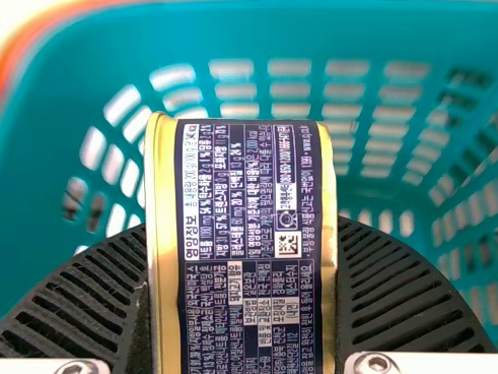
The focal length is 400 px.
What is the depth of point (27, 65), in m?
0.17
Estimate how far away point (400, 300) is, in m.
0.09
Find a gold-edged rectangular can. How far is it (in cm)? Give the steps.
Position in the image: (208, 168)
Endpoints: (149, 281), (335, 276)
Size in pixels = √((335 - 149)² + (281 - 276)²) = 186 px
True size ≈ 4.9 cm
Depth = focal length · true size / size in pixels = 400 · 4.9 / 186 = 10.5 cm
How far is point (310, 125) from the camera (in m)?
0.11
